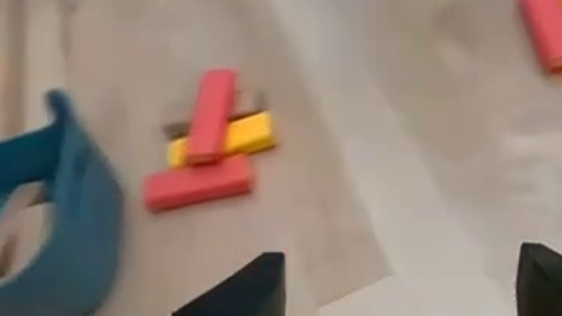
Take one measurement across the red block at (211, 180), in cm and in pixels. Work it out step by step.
Physical size ~ 7.8 cm
Edge pixels: (143, 195), (253, 171)
Size in pixels = sqrt((253 - 143)**2 + (195 - 171)**2) = 113 px
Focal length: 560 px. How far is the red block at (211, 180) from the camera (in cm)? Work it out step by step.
Distance from the camera = focal length * physical size / size in pixels = 560 * 7.8 / 113 = 38.7 cm
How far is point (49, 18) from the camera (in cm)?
55.9
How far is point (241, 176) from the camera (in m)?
0.36
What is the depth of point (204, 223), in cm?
36.8
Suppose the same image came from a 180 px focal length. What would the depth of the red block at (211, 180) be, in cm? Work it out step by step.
Distance from the camera = focal length * physical size / size in pixels = 180 * 7.8 / 113 = 12.4 cm
